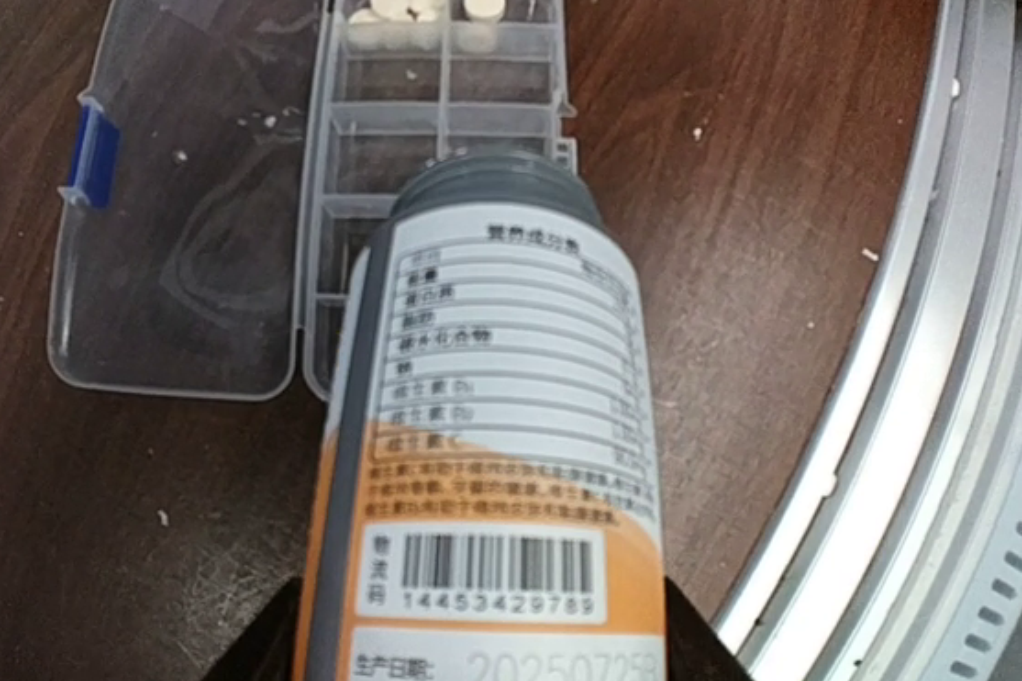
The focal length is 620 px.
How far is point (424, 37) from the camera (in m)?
0.168
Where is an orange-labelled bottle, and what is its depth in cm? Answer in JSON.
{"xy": [499, 386], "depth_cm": 7.2}
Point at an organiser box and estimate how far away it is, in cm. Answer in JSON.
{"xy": [450, 111], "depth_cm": 15.7}
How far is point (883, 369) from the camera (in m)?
0.162
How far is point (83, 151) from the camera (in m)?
0.140
